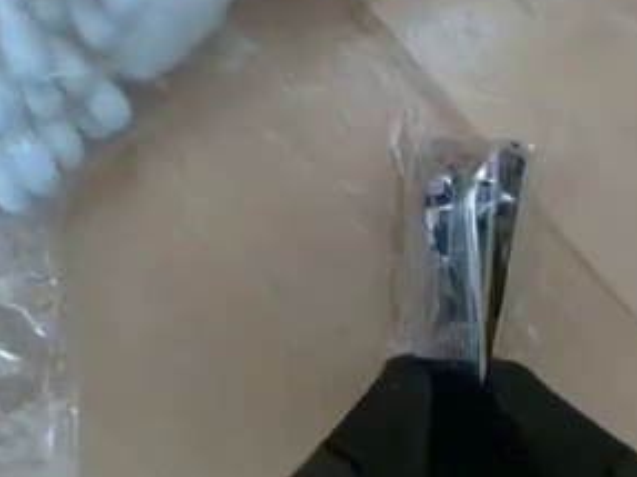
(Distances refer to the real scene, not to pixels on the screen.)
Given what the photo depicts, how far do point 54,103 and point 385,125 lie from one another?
4.2 centimetres

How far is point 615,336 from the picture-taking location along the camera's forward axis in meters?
0.100

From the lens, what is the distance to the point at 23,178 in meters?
0.094

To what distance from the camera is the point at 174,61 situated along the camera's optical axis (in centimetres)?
9.5

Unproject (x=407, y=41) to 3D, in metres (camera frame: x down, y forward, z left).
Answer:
(-0.027, 0.097, -0.012)

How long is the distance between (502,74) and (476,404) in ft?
0.148

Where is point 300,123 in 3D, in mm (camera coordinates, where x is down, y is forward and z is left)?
(-15, 97, 2)

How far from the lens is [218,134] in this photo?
0.317 feet

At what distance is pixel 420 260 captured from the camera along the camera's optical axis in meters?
0.098

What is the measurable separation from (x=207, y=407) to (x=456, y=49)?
2.32 inches

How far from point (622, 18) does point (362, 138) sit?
0.132ft

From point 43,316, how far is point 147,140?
2.7 centimetres

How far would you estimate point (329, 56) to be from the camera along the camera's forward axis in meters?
0.097

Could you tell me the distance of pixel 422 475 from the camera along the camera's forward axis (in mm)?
67

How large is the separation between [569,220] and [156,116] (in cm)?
5.8

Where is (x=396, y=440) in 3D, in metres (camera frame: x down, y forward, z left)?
(0.021, 0.074, -0.008)

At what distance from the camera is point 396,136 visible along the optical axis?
0.320 ft

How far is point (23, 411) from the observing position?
0.097m
